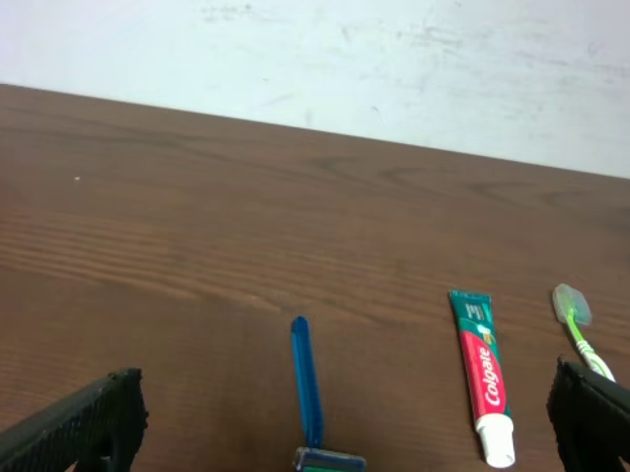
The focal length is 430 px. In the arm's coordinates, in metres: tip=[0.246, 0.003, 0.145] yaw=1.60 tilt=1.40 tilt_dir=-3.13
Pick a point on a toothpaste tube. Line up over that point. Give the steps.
Toothpaste tube: at (471, 303)
Spot straight below the gripper: below the picture
Error right in the picture ≈ 0.129 m
Error up in the picture ≈ 0.188 m
Picture right, in the arm's axes = (cos(yaw), sin(yaw)) = (cos(1.60), sin(1.60)) = (-0.029, 1.000)
Picture up, in the arm's axes = (-sin(yaw), cos(yaw)) = (-1.000, -0.029)
Move = error right * picture right + error up * picture up = 0.129 * (-0.029, 1.000) + 0.188 * (-1.000, -0.029) = (-0.192, 0.124) m
Goal = tip + move = (0.246, 0.003) + (-0.192, 0.124) = (0.054, 0.127) m
Distance to move = sqrt((-0.192)^2 + 0.124^2) = 0.229 m
Already lined up (within 0.02 m)? 0.229 >= 0.02, so no
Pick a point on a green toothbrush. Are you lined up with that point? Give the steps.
Green toothbrush: at (574, 314)
Spot straight below the gripper: below the picture
Error right in the picture ≈ 0.217 m
Error up in the picture ≈ 0.189 m
Picture right, in the arm's axes = (cos(yaw), sin(yaw)) = (cos(1.60), sin(1.60)) = (-0.029, 1.000)
Picture up, in the arm's axes = (-sin(yaw), cos(yaw)) = (-1.000, -0.029)
Move = error right * picture right + error up * picture up = 0.217 * (-0.029, 1.000) + 0.189 * (-1.000, -0.029) = (-0.195, 0.212) m
Goal = tip + move = (0.246, 0.003) + (-0.195, 0.212) = (0.051, 0.215) m
Distance to move = sqrt((-0.195)^2 + 0.212^2) = 0.288 m
Lined up (within 0.02 m)? 0.288 >= 0.02, so no
